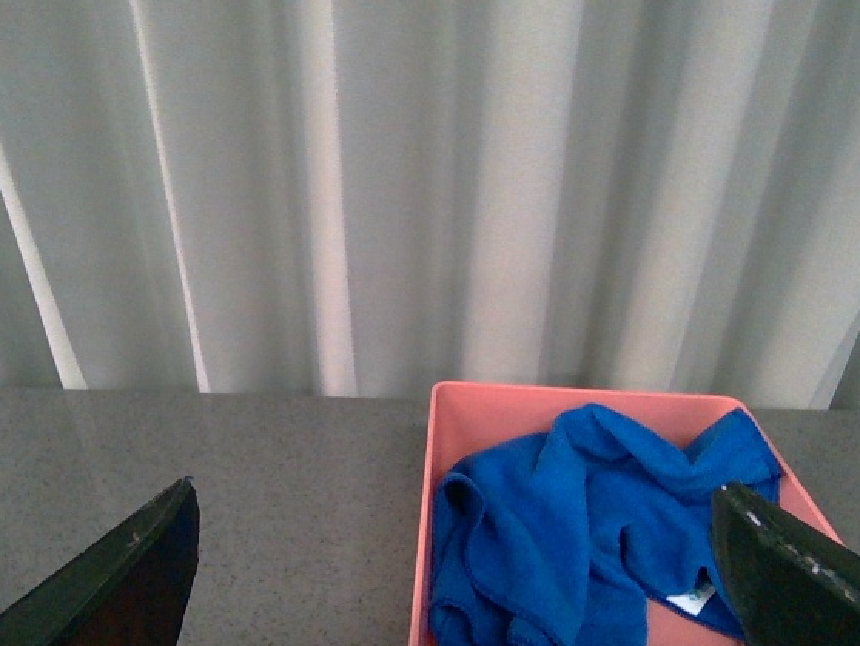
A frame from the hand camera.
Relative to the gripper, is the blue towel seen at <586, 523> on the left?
no
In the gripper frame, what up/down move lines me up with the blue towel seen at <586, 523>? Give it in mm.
The gripper should go 243 millimeters down.
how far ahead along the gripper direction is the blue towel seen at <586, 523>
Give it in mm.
About 238 millimeters along the axis.
